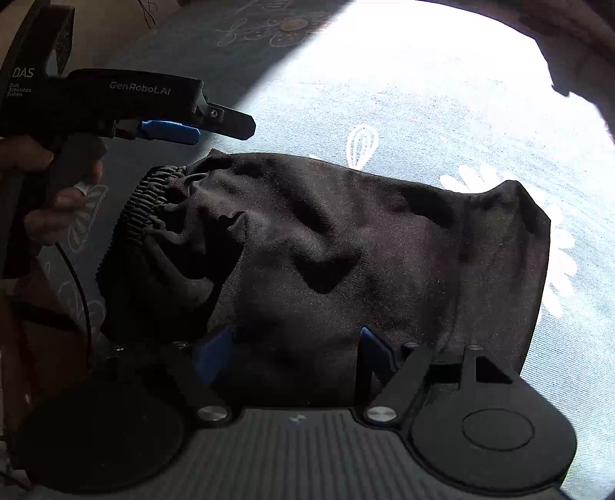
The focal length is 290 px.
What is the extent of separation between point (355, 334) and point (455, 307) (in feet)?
0.225

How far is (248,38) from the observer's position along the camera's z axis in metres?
0.376

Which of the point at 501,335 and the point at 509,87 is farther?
the point at 509,87

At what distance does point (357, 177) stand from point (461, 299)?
11.3 cm

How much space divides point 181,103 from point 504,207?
22.3 cm

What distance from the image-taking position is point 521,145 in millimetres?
216

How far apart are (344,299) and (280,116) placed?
8.66 inches

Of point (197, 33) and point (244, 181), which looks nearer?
point (244, 181)

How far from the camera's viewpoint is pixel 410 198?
0.190 meters

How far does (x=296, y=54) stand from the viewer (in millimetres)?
325

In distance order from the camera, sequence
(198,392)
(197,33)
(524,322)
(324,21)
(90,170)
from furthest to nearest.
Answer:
(197,33) > (324,21) > (524,322) > (90,170) > (198,392)

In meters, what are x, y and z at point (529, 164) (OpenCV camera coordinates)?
(0.225, -0.102, 0.208)

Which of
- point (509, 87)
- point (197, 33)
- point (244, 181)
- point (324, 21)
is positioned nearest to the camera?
point (244, 181)

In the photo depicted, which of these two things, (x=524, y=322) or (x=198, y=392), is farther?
(x=524, y=322)

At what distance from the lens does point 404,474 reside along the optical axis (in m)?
0.037

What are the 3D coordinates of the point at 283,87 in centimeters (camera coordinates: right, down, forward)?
(-2.5, -21.8, 30.0)

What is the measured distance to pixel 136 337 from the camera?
0.196 metres

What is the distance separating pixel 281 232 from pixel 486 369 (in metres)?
0.146

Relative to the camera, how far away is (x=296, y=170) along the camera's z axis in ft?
0.669

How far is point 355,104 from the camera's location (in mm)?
268

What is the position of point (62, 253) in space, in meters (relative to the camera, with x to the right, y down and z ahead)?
(-0.327, -0.018, 0.285)

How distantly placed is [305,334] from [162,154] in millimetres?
276

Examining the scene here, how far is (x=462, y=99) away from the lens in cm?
24.8
